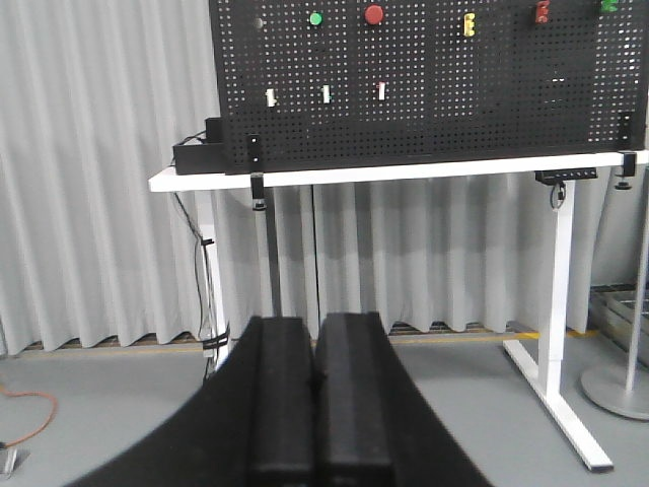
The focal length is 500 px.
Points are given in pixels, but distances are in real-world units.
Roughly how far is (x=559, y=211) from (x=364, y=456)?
1535mm

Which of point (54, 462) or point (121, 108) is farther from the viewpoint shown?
point (121, 108)

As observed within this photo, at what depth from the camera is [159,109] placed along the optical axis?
6.052 feet

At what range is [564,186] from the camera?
4.466 ft

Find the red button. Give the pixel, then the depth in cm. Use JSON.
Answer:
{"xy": [374, 15], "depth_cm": 108.5}

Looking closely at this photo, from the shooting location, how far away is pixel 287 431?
8.1 cm

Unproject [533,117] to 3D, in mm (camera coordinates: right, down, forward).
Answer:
(510, -243, 1166)

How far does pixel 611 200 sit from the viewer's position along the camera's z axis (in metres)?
2.04

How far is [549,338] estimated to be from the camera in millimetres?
1565

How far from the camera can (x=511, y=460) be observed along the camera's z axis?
1389 millimetres

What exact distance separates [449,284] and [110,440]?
4.344 ft

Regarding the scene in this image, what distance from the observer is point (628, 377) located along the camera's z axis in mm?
1610

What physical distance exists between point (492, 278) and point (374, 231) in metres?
0.51

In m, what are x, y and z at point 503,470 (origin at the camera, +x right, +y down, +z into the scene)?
(0.510, 0.667, 1.356)

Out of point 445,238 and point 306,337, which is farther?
point 445,238

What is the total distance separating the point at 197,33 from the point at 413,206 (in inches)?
39.40

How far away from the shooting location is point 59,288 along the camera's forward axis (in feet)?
6.79

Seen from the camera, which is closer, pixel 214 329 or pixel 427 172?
pixel 427 172
